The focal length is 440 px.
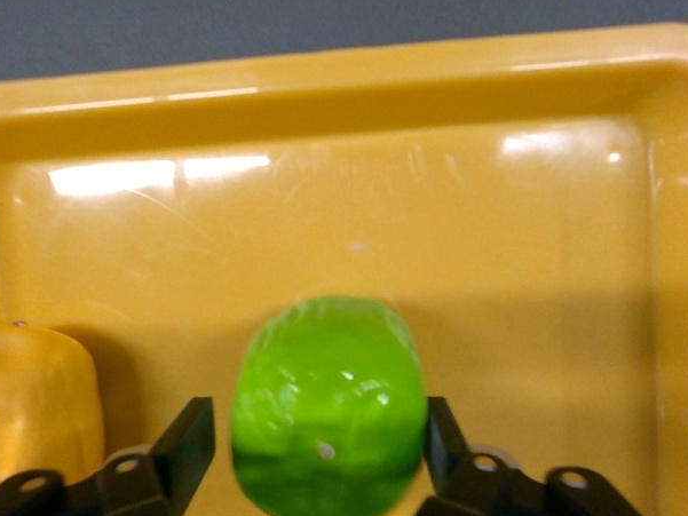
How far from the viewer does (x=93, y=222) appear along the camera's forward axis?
0.613 feet

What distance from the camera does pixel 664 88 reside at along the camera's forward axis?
168mm

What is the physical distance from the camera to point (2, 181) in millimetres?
187

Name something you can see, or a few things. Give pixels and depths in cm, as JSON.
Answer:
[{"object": "apple", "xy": [326, 399], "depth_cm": 12.3}, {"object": "potato", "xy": [26, 399], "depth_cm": 14.6}, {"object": "tray", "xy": [370, 90], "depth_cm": 16.5}]

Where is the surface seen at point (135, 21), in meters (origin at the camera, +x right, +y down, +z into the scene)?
(-0.087, -0.099, 0.184)

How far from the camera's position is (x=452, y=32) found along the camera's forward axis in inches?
7.15

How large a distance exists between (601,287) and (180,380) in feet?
0.60

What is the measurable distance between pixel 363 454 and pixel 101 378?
0.425 ft

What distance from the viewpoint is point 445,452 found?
120 mm

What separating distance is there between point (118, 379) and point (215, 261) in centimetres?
6.8

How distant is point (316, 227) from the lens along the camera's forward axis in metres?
0.18

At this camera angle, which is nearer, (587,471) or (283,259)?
(587,471)

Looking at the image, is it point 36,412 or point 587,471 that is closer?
point 587,471

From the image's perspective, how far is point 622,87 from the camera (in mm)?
169

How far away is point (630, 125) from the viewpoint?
179mm

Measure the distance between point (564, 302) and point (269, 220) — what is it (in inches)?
5.02

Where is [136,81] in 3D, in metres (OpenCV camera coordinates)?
(-0.077, -0.066, 0.164)

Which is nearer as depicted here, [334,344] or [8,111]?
[334,344]
